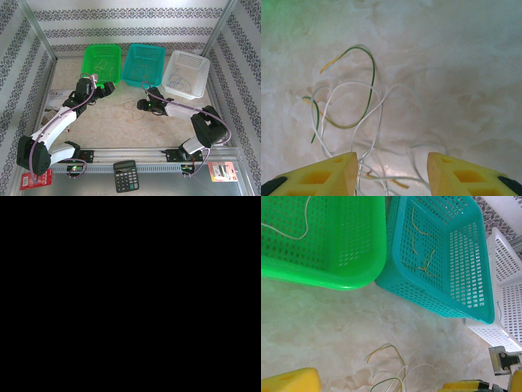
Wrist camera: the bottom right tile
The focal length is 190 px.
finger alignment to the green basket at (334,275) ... Left by 0.081 metres, up by 0.018 metres.
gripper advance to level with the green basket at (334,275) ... 0.115 metres.
